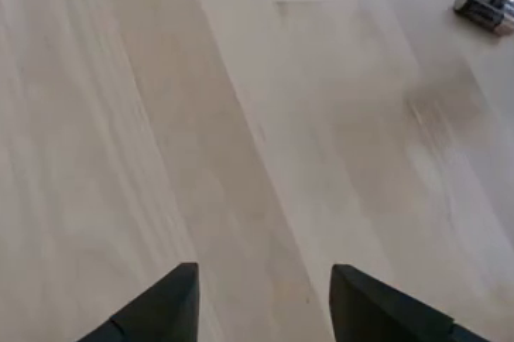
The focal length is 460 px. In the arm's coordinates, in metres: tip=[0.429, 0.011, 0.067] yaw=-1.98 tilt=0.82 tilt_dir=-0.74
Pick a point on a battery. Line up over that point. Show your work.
Battery: at (470, 6)
Going straight down, the gripper lands at: (186, 320)
Error right in the image ≈ 0.202 m
Error up in the image ≈ 0.231 m
Image right, in the arm's axes = (cos(yaw), sin(yaw)) = (cos(-1.98), sin(-1.98)) = (-0.398, -0.917)
Image up, in the arm's axes = (-sin(yaw), cos(yaw)) = (0.917, -0.398)
Move = error right * image right + error up * image up = 0.202 * (-0.398, -0.917) + 0.231 * (0.917, -0.398) = (0.131, -0.277) m
New position = tip + move = (0.429, 0.011) + (0.131, -0.277) = (0.560, -0.266) m
Length of the move = sqrt(0.131^2 + (-0.277)^2) = 0.306 m
Already lined up (within 0.02 m)? 0.306 >= 0.02, so no
